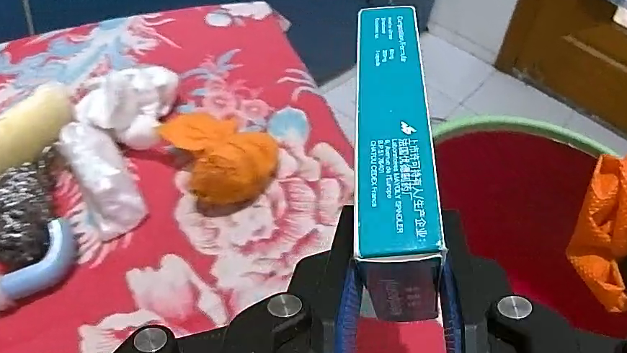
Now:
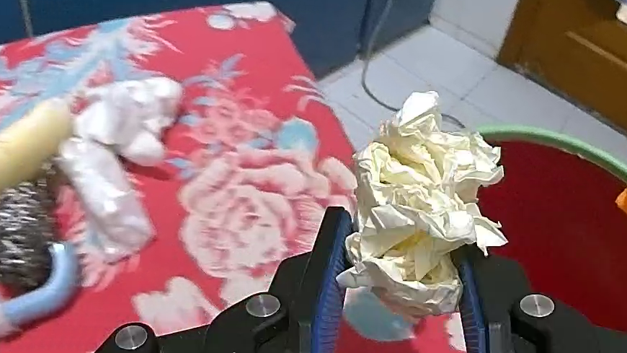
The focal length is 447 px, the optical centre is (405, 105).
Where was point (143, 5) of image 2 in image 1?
[143, 5]
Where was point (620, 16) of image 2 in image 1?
[617, 19]
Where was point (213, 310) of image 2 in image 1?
[204, 287]
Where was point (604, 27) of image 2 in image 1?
[601, 30]
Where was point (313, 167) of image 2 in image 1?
[305, 151]
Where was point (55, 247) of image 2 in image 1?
[52, 224]
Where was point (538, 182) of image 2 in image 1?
[525, 171]
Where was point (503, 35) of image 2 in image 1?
[501, 40]
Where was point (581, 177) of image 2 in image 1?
[570, 165]
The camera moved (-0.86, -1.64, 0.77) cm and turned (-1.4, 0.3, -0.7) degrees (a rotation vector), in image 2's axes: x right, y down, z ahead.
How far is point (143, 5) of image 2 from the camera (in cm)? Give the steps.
In image 1: (143, 5)
Lens distortion: too large to triangulate
Estimated depth ≈ 61.8 cm
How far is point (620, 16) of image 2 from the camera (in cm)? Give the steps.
In image 1: (617, 19)
Lens distortion: too large to triangulate
Estimated depth ≈ 121.7 cm
